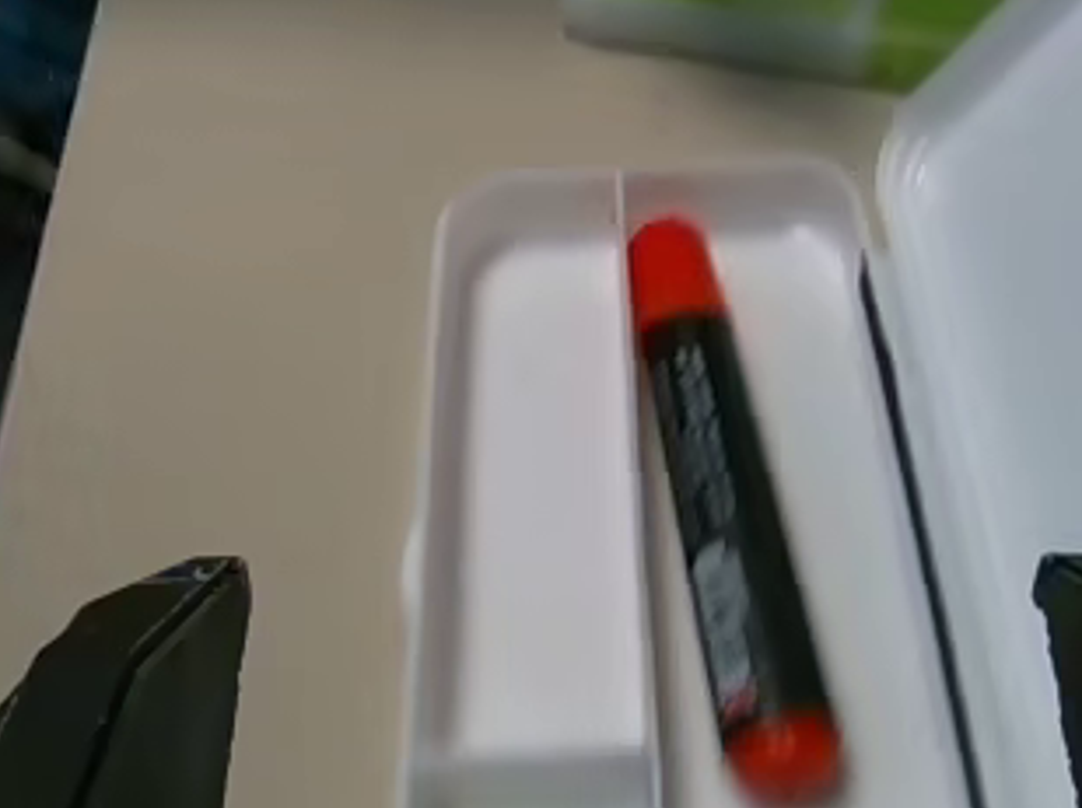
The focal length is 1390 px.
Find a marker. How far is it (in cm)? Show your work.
Pixel: (761, 669)
Edge pixels: (682, 524), (777, 499)
Span in pixels = sqrt((777 - 682)^2 + (524 - 499)^2) = 98 px
Real span: about 1.6 cm
Distance = focal length * real span / span in pixels = 1390 * 1.6 / 98 = 22.7 cm
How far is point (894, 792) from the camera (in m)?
0.210
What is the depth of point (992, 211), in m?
0.253
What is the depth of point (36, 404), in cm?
27.4
